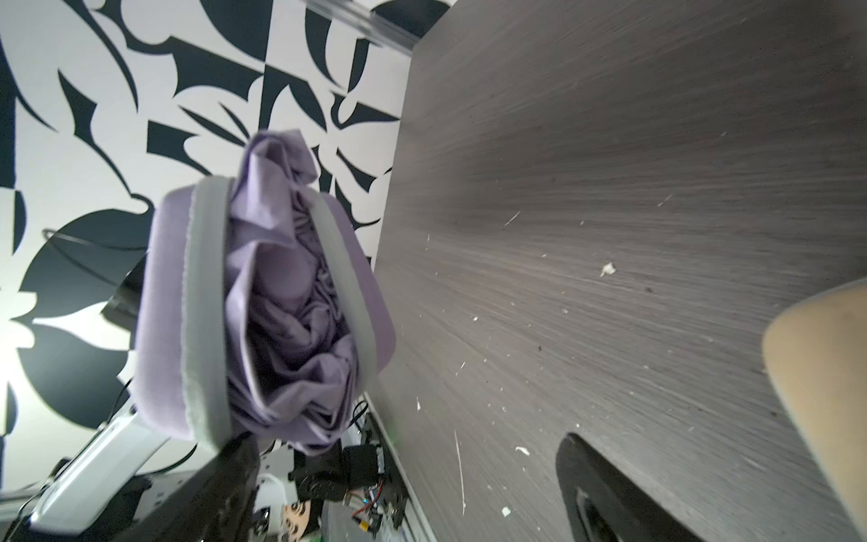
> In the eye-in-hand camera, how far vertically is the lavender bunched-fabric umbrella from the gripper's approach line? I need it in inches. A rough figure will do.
Up: 2 inches.
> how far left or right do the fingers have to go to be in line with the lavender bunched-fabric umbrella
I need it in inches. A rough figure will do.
Left: 2 inches.
